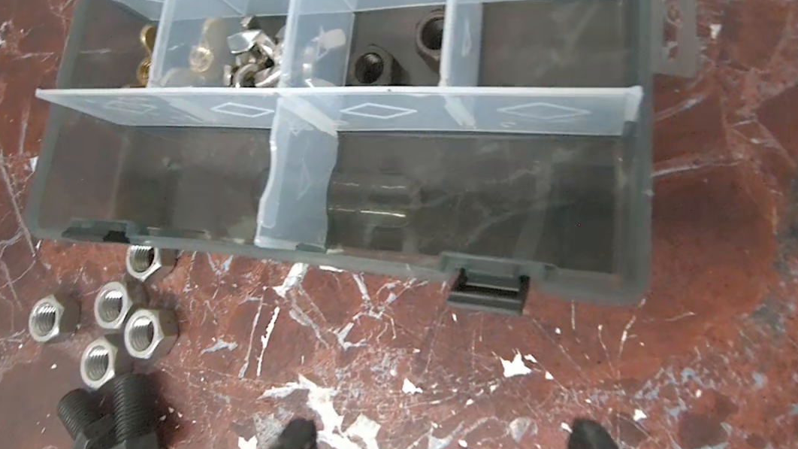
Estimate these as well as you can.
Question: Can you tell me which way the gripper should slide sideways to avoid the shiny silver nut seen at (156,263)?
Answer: right

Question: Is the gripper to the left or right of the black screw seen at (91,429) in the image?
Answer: right

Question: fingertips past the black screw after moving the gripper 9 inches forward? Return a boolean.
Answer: true

